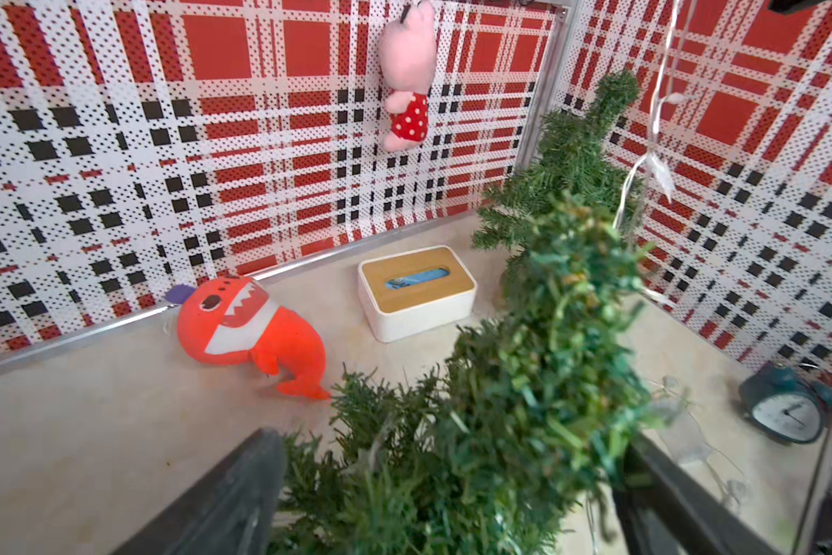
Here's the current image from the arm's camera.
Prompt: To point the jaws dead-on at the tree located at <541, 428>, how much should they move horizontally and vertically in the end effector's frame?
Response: 0.9 inches right, 0.4 inches up

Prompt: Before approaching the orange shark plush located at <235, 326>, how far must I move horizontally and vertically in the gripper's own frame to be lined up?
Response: 10.1 inches left, 8.0 inches down

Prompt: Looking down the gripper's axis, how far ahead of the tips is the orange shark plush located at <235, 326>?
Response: around 11.6 inches

